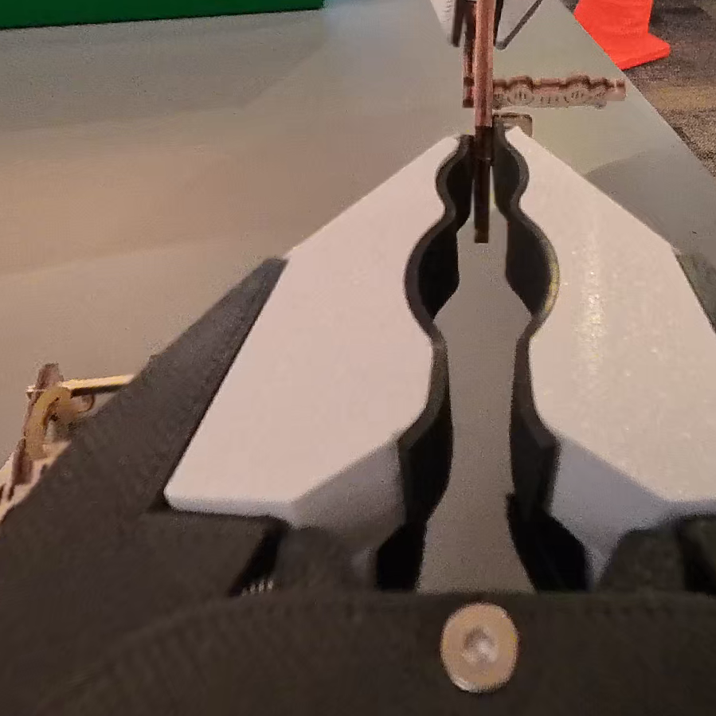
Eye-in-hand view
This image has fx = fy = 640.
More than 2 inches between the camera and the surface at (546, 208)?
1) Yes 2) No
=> 1)
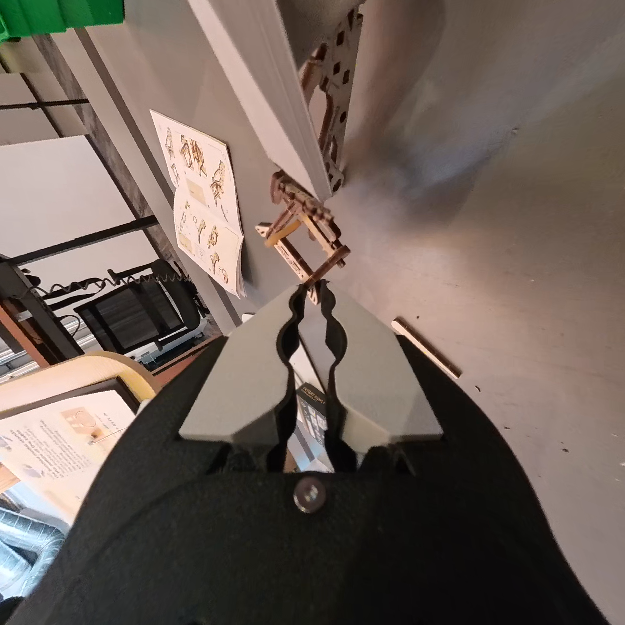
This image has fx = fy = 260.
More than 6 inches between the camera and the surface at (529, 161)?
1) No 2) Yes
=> 1)
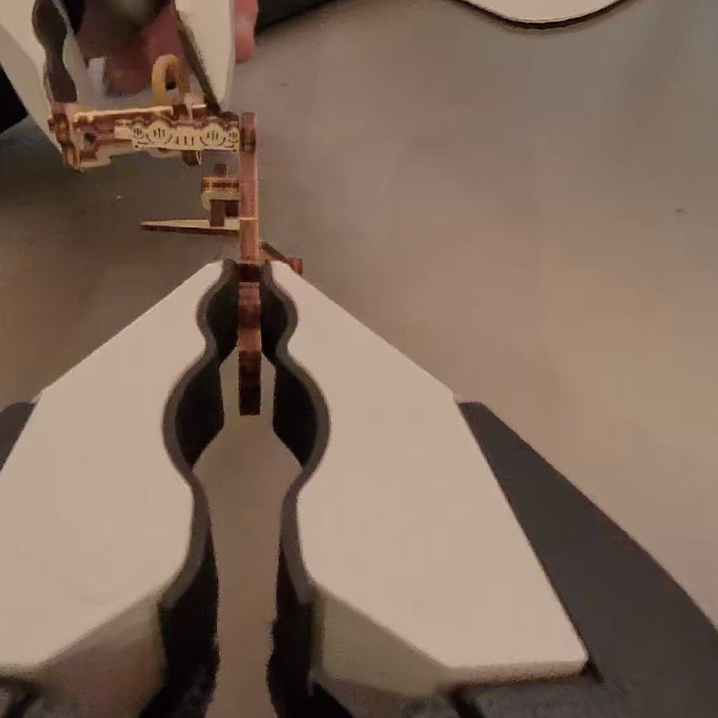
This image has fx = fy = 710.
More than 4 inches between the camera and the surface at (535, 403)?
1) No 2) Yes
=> 2)
